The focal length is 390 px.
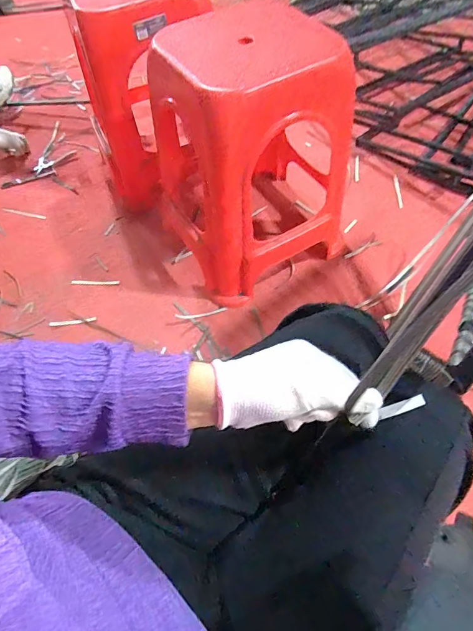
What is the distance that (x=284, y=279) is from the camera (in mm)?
1059

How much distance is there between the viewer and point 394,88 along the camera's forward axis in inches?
59.43

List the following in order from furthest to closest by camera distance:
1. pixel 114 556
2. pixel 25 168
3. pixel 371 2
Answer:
pixel 371 2
pixel 25 168
pixel 114 556

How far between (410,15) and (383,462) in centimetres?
172.9

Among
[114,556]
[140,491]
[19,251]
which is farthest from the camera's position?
[19,251]

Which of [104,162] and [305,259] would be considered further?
[104,162]

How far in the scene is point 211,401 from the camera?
300 millimetres

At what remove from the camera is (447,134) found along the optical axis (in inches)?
52.79

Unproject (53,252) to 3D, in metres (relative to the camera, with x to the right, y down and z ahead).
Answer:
(-0.533, -0.182, 1.137)

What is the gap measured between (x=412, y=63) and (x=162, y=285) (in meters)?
1.42

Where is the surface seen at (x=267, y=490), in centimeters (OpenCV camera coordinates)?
(3.0, 17.2, 38.7)

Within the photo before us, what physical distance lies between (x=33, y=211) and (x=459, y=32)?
1.72 meters

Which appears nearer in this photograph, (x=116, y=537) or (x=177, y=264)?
(x=116, y=537)

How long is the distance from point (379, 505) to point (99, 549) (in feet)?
0.80

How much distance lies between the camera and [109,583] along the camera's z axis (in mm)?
291

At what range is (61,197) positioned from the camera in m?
1.26

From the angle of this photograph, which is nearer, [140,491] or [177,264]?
[140,491]

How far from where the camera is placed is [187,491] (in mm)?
385

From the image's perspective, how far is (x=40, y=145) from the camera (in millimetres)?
1468

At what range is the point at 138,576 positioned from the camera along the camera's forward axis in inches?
12.00

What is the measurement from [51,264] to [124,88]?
537 mm

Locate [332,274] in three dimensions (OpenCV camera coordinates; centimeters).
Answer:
(25.8, -10.9, 106.0)

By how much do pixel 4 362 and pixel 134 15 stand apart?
33.92 inches
